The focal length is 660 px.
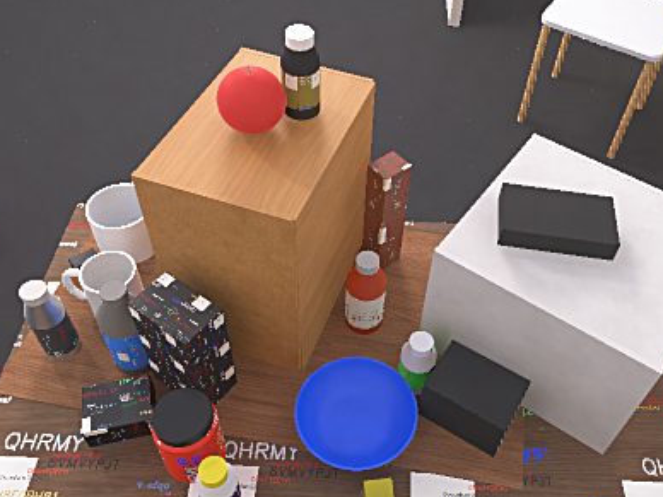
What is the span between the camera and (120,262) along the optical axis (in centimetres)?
91.8

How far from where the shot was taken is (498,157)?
97.87 inches

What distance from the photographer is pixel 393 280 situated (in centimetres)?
98.9

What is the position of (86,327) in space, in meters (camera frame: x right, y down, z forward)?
(-0.332, 0.107, 0.936)

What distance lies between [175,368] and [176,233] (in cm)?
16.6

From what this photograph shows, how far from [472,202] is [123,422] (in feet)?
5.699

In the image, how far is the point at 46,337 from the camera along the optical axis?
0.855 meters

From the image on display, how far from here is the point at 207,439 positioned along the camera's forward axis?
0.734 metres

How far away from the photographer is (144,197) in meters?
0.727

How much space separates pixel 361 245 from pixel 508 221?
31.5 cm

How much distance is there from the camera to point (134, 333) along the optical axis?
2.700 feet

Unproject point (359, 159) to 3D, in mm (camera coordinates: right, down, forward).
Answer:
(37, -115, 860)

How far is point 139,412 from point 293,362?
194 mm

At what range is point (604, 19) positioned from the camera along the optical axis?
2286 millimetres

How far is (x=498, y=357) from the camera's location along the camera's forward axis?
0.822 metres

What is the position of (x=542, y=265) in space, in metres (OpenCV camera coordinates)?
(0.245, 0.020, 0.756)

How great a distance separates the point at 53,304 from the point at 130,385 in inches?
5.29
